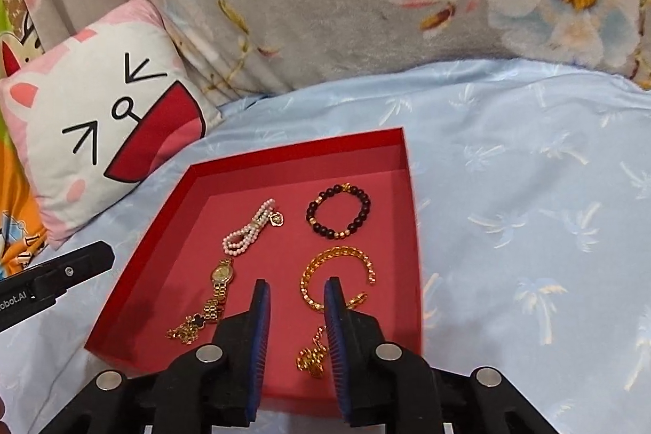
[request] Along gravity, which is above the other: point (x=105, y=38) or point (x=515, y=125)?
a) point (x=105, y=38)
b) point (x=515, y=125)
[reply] a)
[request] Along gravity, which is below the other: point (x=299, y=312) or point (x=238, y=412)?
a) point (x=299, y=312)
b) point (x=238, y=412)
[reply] a)
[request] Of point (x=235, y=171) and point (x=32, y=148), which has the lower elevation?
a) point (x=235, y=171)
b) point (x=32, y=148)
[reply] a)
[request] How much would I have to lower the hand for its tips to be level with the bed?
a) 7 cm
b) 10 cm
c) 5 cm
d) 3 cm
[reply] b)
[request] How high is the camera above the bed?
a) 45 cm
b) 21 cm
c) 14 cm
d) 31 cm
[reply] b)
